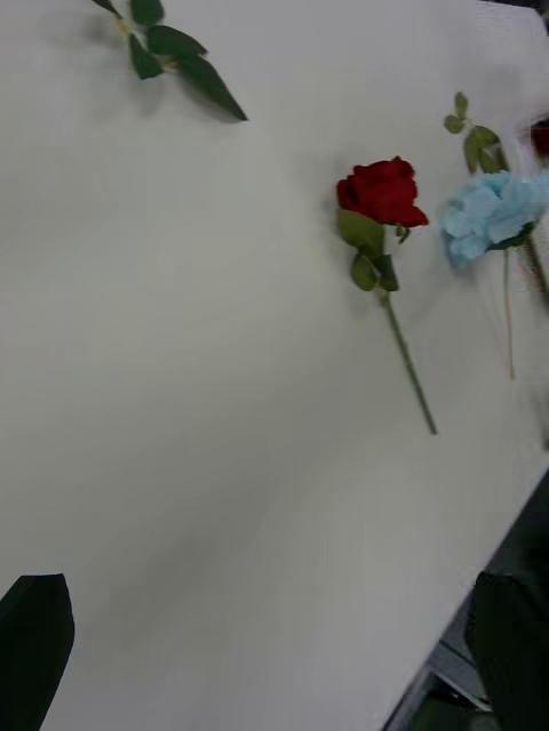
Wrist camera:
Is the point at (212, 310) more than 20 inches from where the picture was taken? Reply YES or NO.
NO
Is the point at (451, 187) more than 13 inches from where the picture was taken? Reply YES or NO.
YES
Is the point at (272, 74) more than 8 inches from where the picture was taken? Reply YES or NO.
YES
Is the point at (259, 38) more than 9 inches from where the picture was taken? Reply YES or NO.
YES
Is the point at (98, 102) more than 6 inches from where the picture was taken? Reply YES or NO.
YES
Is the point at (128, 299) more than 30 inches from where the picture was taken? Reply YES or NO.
NO
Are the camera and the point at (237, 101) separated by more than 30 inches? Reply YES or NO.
NO
